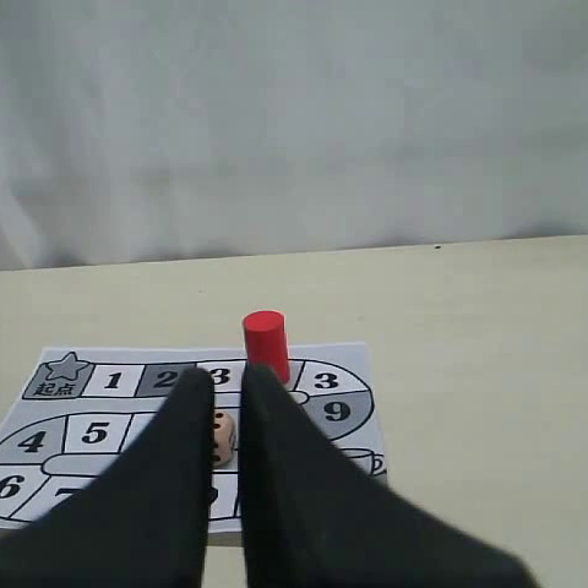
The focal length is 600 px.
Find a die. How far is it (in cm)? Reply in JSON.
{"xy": [223, 422], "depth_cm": 42.1}
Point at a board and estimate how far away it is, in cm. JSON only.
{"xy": [83, 404], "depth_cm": 49.7}
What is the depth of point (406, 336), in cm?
53.0
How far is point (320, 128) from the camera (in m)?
0.66
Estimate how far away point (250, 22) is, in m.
0.62
